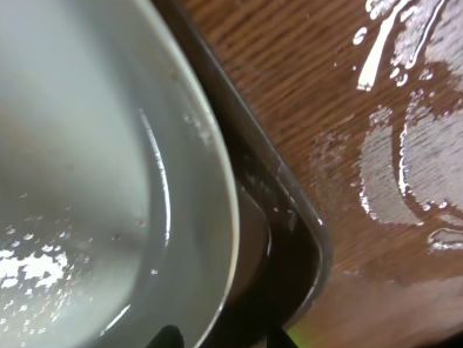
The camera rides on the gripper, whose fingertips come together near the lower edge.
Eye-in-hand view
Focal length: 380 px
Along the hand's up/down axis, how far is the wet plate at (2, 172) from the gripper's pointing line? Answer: I'd say 4.3 centimetres up.
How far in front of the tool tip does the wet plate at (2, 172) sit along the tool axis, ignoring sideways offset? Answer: 0.8 centimetres or so.
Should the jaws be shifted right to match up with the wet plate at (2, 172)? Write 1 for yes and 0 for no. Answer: 0
